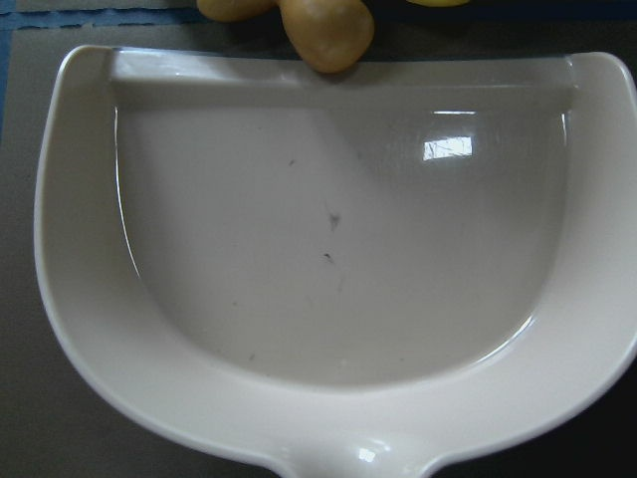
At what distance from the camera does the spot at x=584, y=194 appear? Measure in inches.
The camera is 8.2 inches from the spot at x=584, y=194.
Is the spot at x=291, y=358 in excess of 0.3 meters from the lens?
No.
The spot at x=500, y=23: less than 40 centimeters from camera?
Yes.
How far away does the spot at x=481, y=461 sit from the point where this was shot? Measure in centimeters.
19.6 centimeters from the camera.
